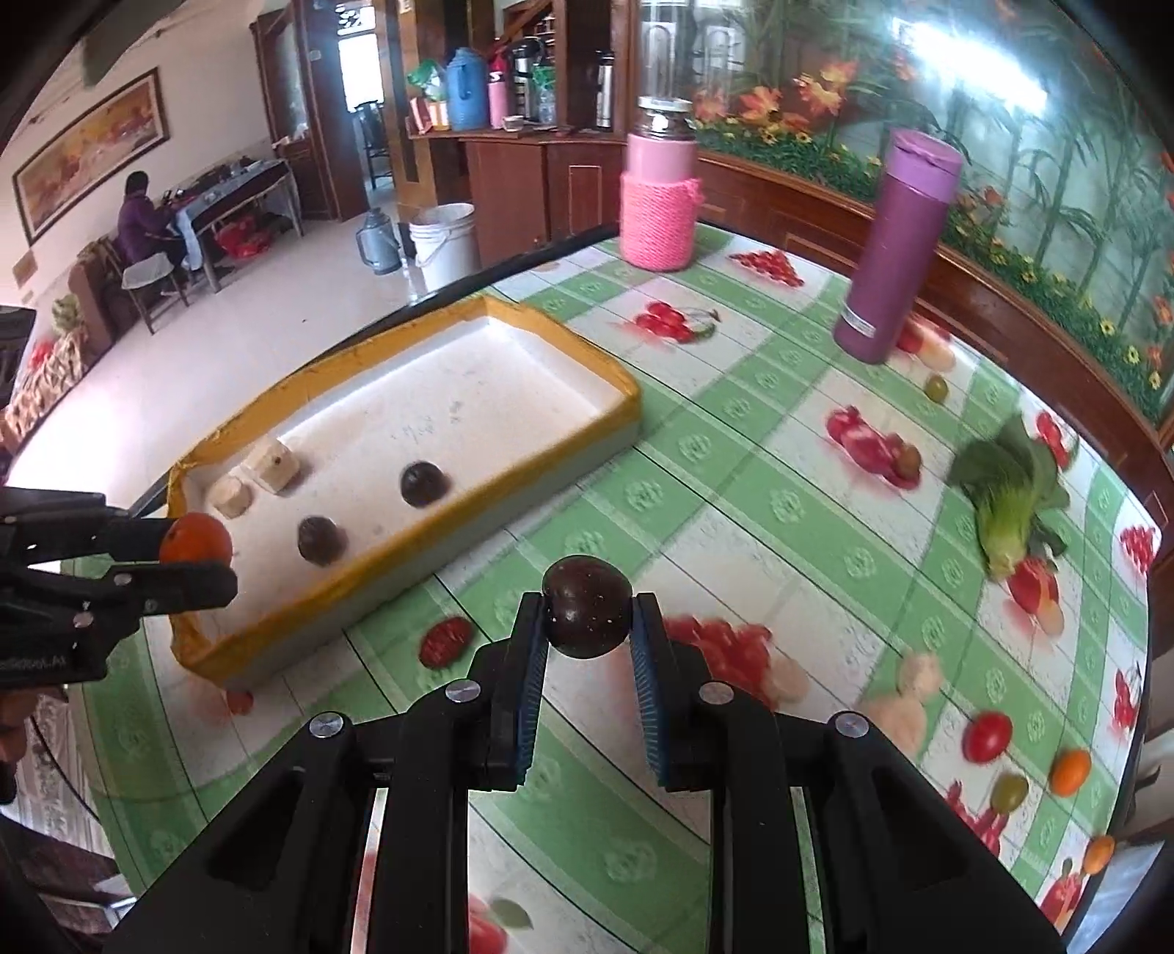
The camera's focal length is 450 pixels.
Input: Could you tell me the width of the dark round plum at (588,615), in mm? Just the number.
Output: 22
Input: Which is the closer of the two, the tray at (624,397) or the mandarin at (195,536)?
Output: mandarin
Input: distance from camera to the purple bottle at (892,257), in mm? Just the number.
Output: 267
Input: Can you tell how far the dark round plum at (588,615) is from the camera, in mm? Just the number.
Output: 111
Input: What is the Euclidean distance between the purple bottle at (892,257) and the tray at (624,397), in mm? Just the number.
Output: 269
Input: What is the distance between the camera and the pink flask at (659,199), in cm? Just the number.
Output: 36
